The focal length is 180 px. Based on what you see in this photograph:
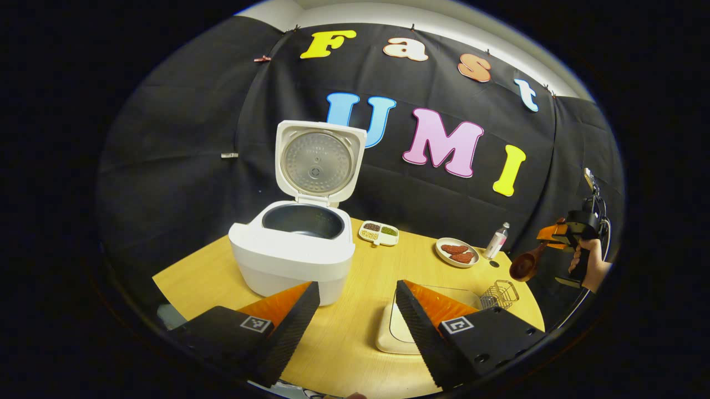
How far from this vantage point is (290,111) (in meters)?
0.739

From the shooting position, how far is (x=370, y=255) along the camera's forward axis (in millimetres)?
562

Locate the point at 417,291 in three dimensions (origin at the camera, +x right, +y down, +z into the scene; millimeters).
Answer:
(47, 77, 115)

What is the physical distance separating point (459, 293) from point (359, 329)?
0.313 m

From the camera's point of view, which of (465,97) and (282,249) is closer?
(282,249)

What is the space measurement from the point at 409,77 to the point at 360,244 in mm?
877

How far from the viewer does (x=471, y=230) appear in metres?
0.770

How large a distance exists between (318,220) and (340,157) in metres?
0.212

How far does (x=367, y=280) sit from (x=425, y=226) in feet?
1.695

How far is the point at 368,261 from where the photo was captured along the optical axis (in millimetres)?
526

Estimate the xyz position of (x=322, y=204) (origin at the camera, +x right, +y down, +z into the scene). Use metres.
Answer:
(-0.103, 0.003, 0.525)

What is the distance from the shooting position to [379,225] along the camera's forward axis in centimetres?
77.2

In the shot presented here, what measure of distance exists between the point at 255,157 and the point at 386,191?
2.333 feet

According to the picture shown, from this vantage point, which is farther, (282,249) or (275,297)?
(282,249)

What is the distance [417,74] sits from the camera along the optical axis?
0.595m

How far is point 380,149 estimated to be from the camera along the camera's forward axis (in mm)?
756

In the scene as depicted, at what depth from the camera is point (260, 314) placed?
79 mm

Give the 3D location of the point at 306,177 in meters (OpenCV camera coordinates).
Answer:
(-0.144, -0.086, 0.489)

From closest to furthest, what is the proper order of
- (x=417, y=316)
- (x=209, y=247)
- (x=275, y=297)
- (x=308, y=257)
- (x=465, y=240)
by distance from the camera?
(x=417, y=316)
(x=275, y=297)
(x=308, y=257)
(x=209, y=247)
(x=465, y=240)

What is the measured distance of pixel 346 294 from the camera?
377 millimetres

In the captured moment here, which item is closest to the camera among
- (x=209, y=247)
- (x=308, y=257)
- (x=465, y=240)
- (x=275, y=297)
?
(x=275, y=297)

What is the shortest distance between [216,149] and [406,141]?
3.096 feet

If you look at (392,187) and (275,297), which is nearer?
(275,297)
